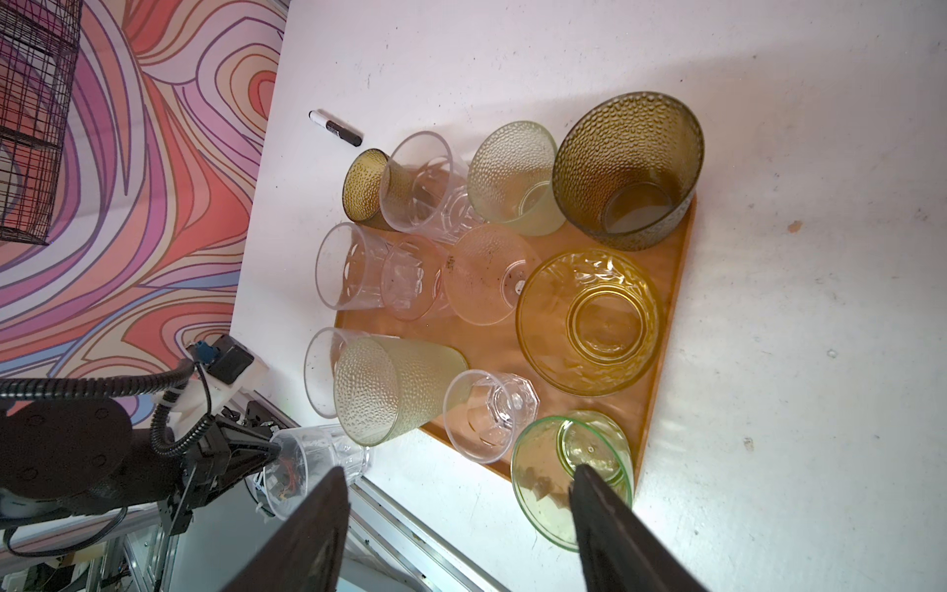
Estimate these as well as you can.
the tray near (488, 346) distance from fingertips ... 23.8 cm.
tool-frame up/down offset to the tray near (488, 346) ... 10.4 cm down.
